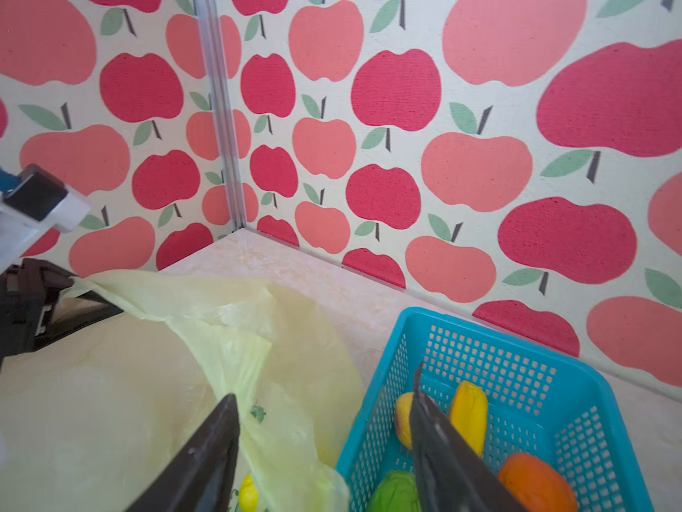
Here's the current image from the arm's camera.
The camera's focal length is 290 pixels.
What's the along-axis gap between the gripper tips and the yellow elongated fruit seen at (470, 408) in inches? around 8 in
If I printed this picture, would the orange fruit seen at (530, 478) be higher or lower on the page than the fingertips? lower
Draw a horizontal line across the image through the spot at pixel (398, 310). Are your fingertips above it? no
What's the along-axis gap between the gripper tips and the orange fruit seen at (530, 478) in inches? around 4 in
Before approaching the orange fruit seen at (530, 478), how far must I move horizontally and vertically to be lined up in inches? right: 9 in, then down: 10 in
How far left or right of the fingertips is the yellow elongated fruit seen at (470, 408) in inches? right: 8 in
